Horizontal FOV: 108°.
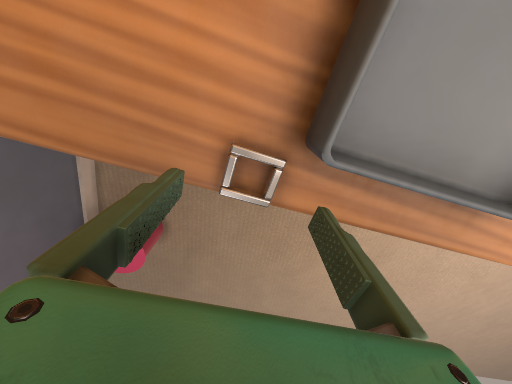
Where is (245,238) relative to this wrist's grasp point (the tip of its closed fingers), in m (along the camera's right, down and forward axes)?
(-0.069, 0.316, 1.149)

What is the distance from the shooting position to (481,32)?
14.0 cm

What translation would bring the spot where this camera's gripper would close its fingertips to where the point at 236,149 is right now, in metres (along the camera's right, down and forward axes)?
(-0.014, -0.046, 0.022)

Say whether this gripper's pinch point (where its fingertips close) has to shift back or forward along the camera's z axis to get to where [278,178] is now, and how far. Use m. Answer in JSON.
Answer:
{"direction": "forward", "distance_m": 0.035}

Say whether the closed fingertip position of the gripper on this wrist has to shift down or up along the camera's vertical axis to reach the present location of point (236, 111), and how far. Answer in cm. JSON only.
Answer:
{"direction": "up", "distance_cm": 8.0}

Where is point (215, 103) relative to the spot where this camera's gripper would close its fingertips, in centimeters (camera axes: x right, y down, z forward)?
(-3.2, -8.6, 1.9)

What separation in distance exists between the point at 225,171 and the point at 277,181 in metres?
0.051

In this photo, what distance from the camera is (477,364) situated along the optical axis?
6.965ft

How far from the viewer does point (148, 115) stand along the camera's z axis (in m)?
0.169

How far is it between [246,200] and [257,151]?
52mm

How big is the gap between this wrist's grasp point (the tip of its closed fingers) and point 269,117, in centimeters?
8.1

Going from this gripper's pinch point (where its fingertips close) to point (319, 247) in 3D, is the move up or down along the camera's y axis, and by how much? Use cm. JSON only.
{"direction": "down", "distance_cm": 3.2}

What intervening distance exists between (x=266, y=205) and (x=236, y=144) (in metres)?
0.069

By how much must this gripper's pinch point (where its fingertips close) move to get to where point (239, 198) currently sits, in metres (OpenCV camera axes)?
(-0.013, -0.001, 0.044)

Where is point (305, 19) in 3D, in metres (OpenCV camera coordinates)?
(0.037, -0.131, 0.141)

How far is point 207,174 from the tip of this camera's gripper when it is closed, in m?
0.072

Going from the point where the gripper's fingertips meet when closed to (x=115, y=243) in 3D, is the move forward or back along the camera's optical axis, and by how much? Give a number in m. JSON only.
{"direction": "back", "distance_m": 0.072}

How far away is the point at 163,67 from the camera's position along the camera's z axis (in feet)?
0.503

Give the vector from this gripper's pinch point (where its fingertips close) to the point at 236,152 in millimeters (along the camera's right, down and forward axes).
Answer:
(-14, -43, 24)

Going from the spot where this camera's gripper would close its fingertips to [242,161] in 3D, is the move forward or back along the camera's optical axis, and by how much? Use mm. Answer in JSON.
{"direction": "forward", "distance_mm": 43}
